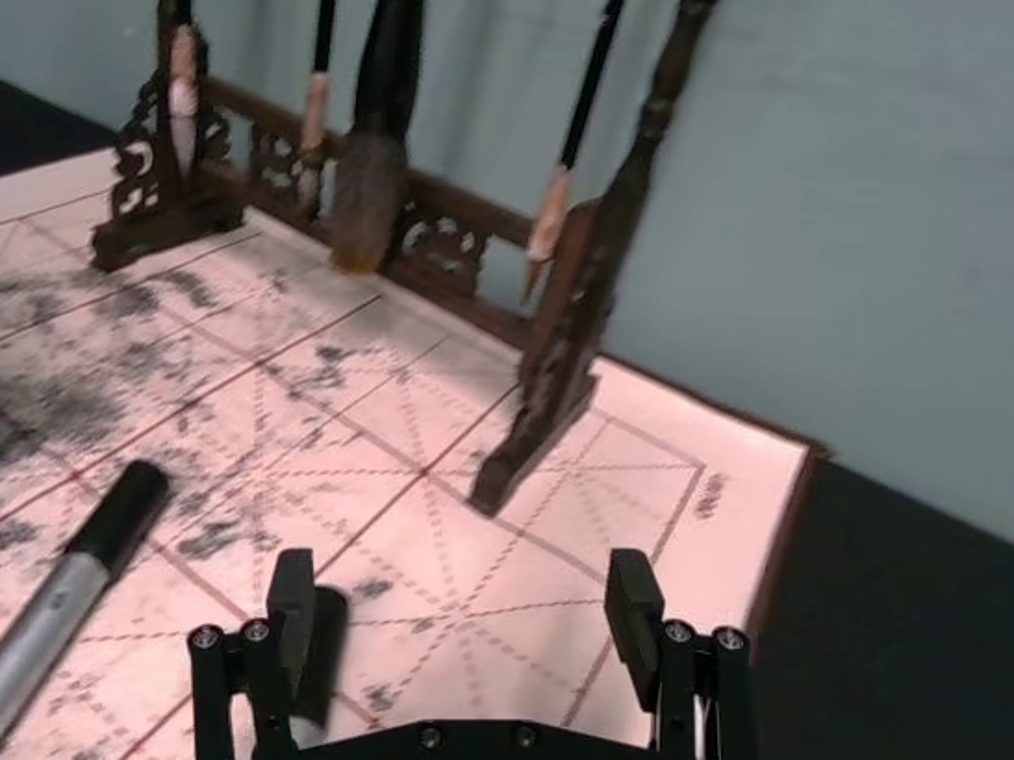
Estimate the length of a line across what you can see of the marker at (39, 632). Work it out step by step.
True size ≈ 1.8 cm
Endpoints: (17, 617), (66, 650)
Size in the image = sqrt((66 - 17)^2 + (650 - 617)^2) = 59 px
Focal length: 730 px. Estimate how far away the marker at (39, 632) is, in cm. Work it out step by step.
Distance from the camera = focal length * true size / size in the image = 730 * 1.8 / 59 = 22.3 cm
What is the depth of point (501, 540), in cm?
29.1
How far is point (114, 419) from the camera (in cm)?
30.7
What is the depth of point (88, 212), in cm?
44.3
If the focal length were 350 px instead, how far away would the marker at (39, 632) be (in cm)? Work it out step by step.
Distance from the camera = focal length * true size / size in the image = 350 * 1.8 / 59 = 10.7 cm
